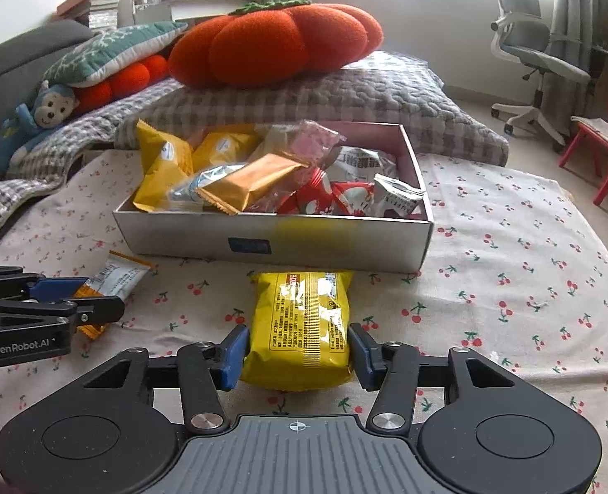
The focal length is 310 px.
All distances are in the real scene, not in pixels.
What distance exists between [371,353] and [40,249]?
40.3 centimetres

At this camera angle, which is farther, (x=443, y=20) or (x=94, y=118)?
(x=443, y=20)

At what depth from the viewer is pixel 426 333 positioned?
17.9cm

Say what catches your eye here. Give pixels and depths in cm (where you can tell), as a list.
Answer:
- orange packet [115,278]: 20.1 cm
- blue monkey toy [37,123]
- yellow snack bag [302,322]: 13.1 cm
- box [273,241]: 21.7 cm
- office chair [535,48]

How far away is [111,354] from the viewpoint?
17.8 cm

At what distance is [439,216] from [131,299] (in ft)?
0.912

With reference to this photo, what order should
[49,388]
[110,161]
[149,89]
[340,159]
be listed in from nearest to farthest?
[49,388] < [340,159] < [110,161] < [149,89]

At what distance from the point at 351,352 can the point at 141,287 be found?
0.187 meters

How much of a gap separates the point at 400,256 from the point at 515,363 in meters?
0.110

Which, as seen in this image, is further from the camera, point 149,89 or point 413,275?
point 149,89

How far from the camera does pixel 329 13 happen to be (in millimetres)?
359

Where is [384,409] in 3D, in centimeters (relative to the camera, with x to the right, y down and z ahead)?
(1.8, 3.6, 6.1)

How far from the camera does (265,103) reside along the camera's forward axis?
0.408 meters

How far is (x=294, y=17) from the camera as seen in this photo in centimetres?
36.0

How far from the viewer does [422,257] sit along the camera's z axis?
20.7cm

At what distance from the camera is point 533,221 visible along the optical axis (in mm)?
257

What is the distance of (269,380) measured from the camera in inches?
4.76

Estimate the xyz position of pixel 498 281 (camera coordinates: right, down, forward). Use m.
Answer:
(0.150, 0.025, 0.204)
